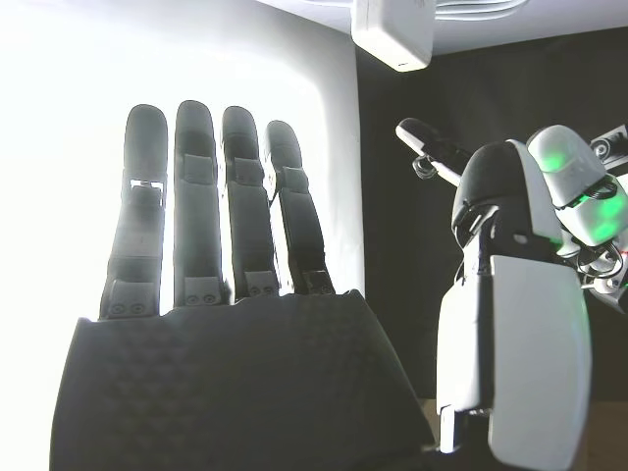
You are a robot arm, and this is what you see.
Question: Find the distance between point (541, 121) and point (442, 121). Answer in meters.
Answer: My estimate is 0.213 metres.

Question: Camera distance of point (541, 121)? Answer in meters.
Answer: 0.669 metres or so.

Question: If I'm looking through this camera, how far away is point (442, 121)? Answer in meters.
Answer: The depth is 0.769 metres.

